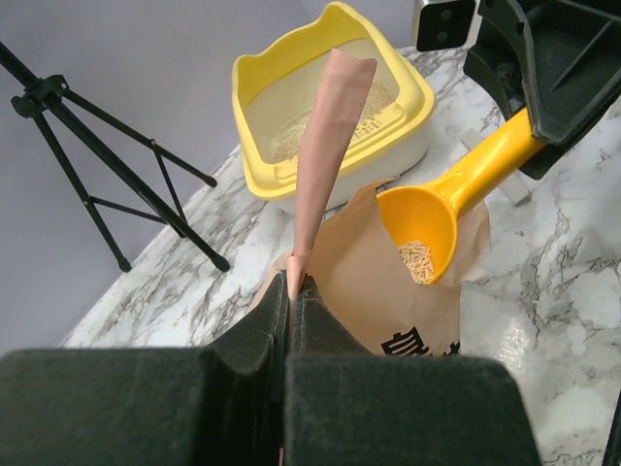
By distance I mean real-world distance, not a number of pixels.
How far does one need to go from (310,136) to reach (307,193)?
1.8 cm

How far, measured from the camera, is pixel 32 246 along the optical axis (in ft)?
1.935

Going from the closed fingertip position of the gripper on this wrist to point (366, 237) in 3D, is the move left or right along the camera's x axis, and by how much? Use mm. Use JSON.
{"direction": "right", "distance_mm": 29}

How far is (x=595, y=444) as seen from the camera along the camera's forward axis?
0.271 meters

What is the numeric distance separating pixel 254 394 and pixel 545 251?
1.328ft

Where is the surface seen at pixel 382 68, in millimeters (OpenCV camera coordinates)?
(125, -303, 678)

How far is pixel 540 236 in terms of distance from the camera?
0.388m

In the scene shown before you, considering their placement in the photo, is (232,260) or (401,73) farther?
(232,260)

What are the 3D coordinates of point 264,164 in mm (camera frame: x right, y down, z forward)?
(-65, -98, 509)

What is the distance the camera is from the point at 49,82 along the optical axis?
0.463 meters

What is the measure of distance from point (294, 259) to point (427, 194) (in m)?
0.110

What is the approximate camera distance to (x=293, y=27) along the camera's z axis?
876 millimetres

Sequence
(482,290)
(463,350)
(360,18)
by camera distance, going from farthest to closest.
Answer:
(360,18)
(482,290)
(463,350)

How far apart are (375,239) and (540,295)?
0.270 m

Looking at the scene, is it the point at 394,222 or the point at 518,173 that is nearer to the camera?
the point at 394,222

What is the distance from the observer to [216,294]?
1.791ft

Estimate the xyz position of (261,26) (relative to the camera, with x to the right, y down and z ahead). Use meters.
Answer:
(-0.111, -0.454, 0.812)

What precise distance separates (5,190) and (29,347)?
0.839 feet

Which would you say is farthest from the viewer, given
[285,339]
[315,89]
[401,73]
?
[315,89]

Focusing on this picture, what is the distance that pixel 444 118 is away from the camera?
1.876ft

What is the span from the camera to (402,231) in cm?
22.7

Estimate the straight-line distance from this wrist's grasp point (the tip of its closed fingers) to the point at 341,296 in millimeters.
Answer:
19

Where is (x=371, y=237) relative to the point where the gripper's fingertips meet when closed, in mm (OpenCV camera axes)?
(31, -19, 12)

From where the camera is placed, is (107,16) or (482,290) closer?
(482,290)

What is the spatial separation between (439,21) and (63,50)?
22.13 inches

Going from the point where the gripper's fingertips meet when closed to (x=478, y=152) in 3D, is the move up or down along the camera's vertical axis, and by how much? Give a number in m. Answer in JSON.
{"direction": "up", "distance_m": 0.066}

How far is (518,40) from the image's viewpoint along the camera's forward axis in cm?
22.7
